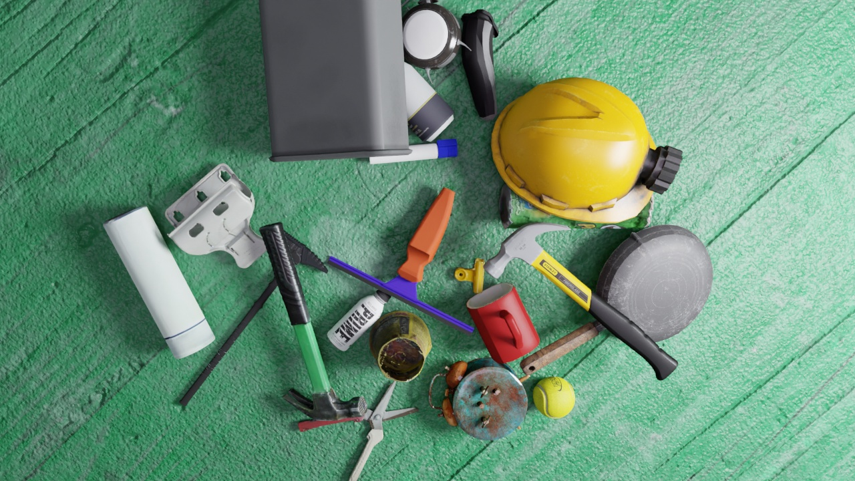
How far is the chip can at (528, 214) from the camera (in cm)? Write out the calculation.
Edges: (498, 203), (651, 217)
Physical span across the view ≈ 23.4 cm
Span in pixels = √((651 − 498)² + (217 − 203)²) = 154 px
Focal length ≈ 610 px
Depth = focal length × physical span ÷ span in pixels = 610 × 23.4 ÷ 154 = 92.7 cm
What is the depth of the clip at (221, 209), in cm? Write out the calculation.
Edges: (189, 189), (253, 263)
Physical span across the view ≈ 14.5 cm
Span in pixels = √((253 − 189)² + (263 − 189)²) = 98 px
Depth = focal length × physical span ÷ span in pixels = 610 × 14.5 ÷ 98 = 90.3 cm
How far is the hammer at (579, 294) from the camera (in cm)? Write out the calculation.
Edges: (497, 253), (677, 365)
Physical span across the view ≈ 31.5 cm
Span in pixels = √((677 − 497)² + (365 − 253)²) = 212 px
Depth = focal length × physical span ÷ span in pixels = 610 × 31.5 ÷ 212 = 90.6 cm
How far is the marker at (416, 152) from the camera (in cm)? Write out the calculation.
Edges: (369, 157), (457, 148)
Physical span across the view ≈ 13.5 cm
Span in pixels = √((457 − 369)² + (157 − 148)²) = 88 px
Depth = focal length × physical span ÷ span in pixels = 610 × 13.5 ÷ 88 = 93.6 cm
